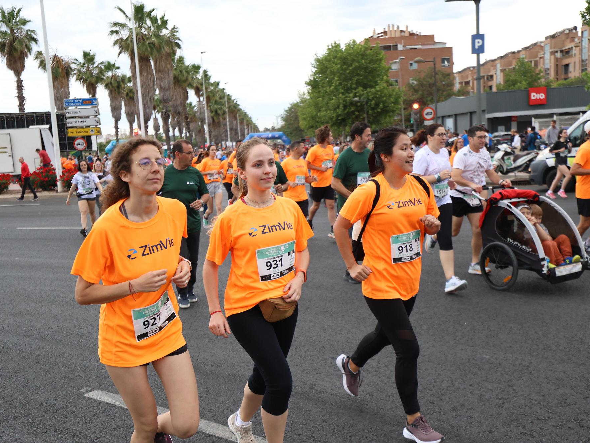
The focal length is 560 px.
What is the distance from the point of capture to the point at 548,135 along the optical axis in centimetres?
2310

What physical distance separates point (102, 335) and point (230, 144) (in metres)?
71.3

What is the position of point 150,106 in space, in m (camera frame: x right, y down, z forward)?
(-11.16, -8.89, 43.17)

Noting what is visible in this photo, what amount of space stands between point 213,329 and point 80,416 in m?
1.63

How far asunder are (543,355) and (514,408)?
1.08m

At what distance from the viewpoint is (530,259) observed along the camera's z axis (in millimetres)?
6369

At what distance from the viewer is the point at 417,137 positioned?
24.1ft

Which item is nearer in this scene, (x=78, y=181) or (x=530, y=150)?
(x=78, y=181)

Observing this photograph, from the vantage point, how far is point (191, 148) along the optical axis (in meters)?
6.18

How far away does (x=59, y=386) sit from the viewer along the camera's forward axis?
4467 mm

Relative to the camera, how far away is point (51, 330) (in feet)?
19.5

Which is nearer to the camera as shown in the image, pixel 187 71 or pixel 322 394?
pixel 322 394

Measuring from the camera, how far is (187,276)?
2848 millimetres

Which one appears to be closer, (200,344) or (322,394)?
(322,394)

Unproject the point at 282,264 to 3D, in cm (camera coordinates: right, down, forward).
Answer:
(-7, 24, 312)

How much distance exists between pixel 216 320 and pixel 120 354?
54 cm

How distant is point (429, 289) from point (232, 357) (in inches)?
115

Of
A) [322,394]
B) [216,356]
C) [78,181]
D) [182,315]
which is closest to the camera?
[322,394]

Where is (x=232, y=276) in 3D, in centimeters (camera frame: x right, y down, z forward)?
(-35, 31, 315)

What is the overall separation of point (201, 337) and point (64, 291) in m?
3.09

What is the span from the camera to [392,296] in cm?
348

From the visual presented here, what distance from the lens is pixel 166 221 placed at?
2.87 metres

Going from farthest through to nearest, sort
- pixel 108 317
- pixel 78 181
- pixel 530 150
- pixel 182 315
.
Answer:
1. pixel 530 150
2. pixel 78 181
3. pixel 182 315
4. pixel 108 317
